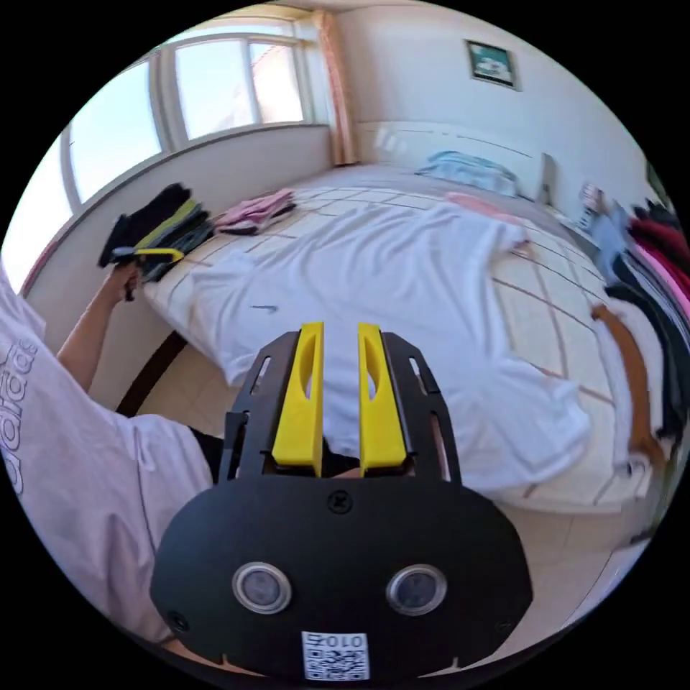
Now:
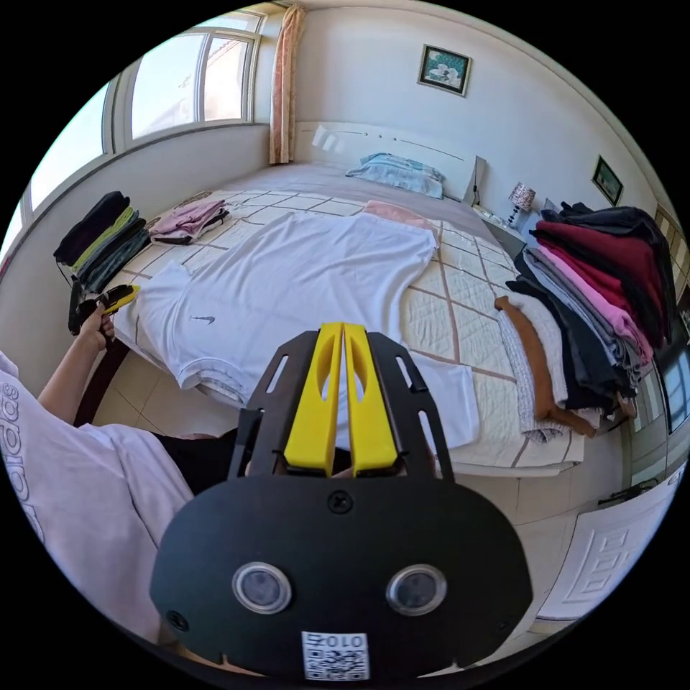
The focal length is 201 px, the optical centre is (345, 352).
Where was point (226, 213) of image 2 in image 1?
[295, 206]
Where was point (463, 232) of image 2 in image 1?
[545, 231]
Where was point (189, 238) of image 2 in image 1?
[255, 229]
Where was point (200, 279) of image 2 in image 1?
[264, 266]
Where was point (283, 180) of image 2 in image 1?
[352, 178]
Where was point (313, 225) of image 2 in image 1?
[388, 216]
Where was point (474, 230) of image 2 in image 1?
[553, 230]
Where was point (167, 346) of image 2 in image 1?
[221, 336]
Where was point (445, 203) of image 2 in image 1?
[520, 201]
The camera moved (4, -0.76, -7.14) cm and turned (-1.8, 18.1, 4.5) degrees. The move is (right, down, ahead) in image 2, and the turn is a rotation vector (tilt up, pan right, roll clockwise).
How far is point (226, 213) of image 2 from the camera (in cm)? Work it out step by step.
Match in image 1: (295, 206)
Lens distortion: too large to triangulate
Estimated depth ≈ 61.1 cm
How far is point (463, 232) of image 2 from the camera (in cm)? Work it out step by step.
Match in image 1: (545, 231)
Lens distortion: too large to triangulate
Estimated depth ≈ 81.1 cm
